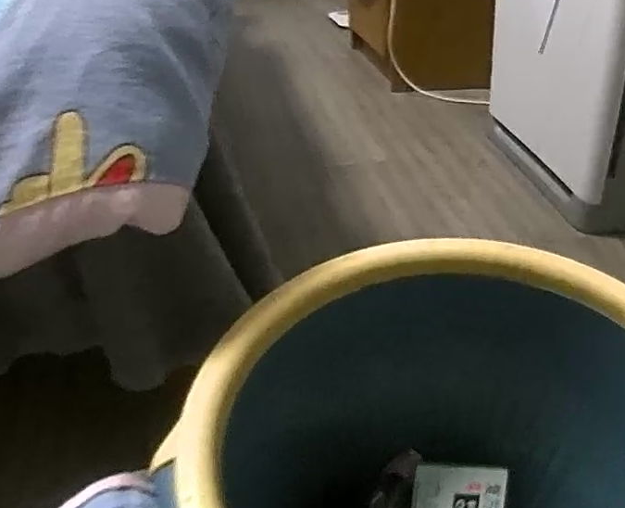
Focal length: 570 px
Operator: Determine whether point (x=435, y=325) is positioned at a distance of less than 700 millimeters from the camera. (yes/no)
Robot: yes
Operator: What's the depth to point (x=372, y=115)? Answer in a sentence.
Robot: The camera sees point (x=372, y=115) at a depth of 1207 millimeters.
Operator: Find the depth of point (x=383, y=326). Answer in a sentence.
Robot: The camera is separated from point (x=383, y=326) by 327 millimeters.
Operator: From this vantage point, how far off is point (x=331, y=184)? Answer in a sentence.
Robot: In this image, the depth of point (x=331, y=184) is roughly 956 millimeters.
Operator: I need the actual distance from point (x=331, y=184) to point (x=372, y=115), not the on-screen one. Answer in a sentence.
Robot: Between point (x=331, y=184) and point (x=372, y=115), the distance is 326 millimeters.
